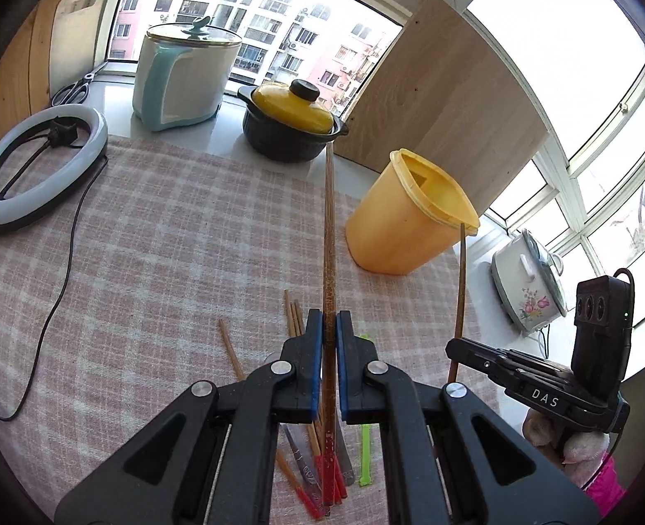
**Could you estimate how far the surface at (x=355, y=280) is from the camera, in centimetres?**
Approximately 33.3 cm.

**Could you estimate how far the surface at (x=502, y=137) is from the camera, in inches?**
Roughly 18.9 in from the viewpoint.

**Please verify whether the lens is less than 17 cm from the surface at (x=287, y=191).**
no

